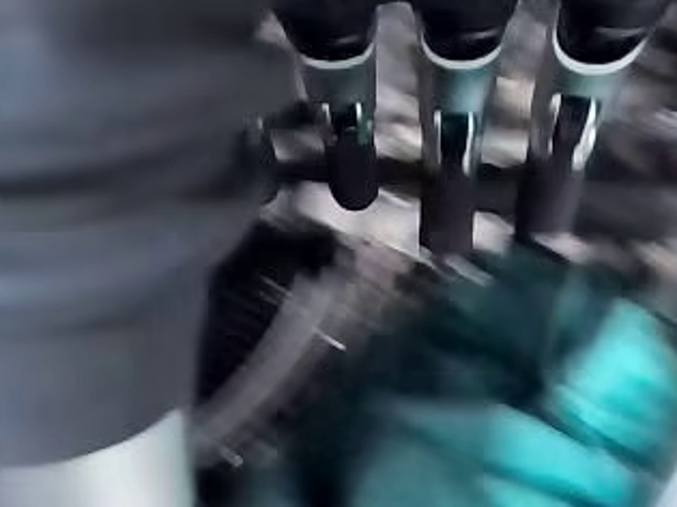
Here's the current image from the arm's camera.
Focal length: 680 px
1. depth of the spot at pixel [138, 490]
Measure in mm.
Approx. 77 mm.
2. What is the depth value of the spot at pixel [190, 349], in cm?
Approx. 7.7 cm.
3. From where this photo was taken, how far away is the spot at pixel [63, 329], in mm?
Approx. 64 mm.
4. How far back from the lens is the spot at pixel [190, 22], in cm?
Approx. 5.8 cm.
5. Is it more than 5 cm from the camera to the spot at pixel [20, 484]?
Yes.
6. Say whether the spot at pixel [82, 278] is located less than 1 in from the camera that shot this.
No.
